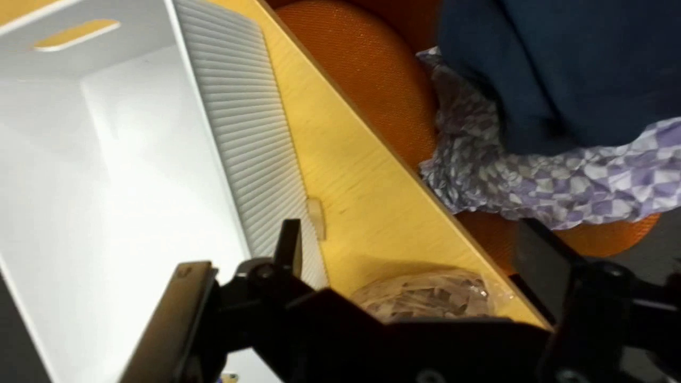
Operator: Measure how far the surface at (543, 213) and the surface at (106, 54) are from each other.
Robot: 490mm
Operator: Determine the distance from the surface at (405, 323) to the surface at (338, 239).
Robot: 363mm
Operator: Tell me if the surface at (106, 54) is farther away than the surface at (405, 323). (yes/no)
Robot: Yes
